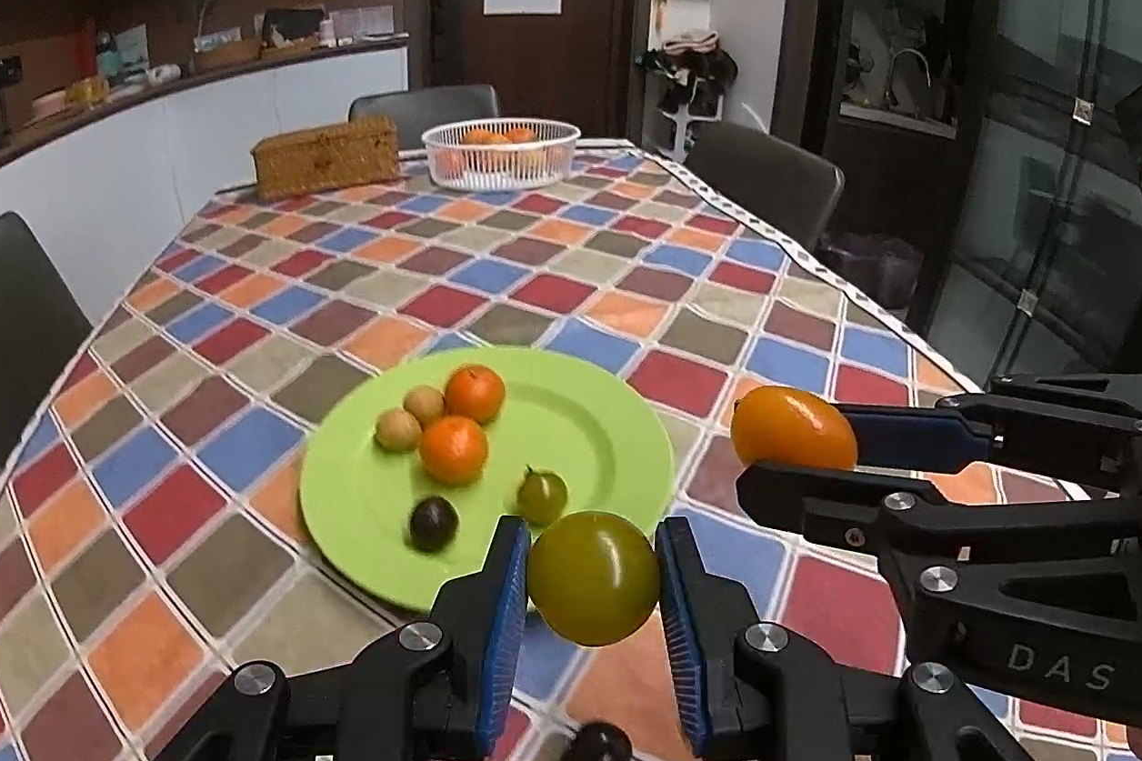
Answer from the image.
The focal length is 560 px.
Q: How wide is the green tomato at x=590, y=570 from the gripper's point of view? A rough figure will do. Don't use digits.
A: three centimetres
Q: Please tell me whether the green plate at x=570, y=418 or the dark fruit at x=434, y=517 is farther from the camera.
A: the green plate
Q: Which one is more distant from the lens: the green tomato at x=590, y=570 or the orange at x=792, y=426?
A: the orange
Q: How far is the white basket at x=545, y=160 from me, looking through this camera? A rough figure will do. Don't use digits.
A: eighty-four centimetres
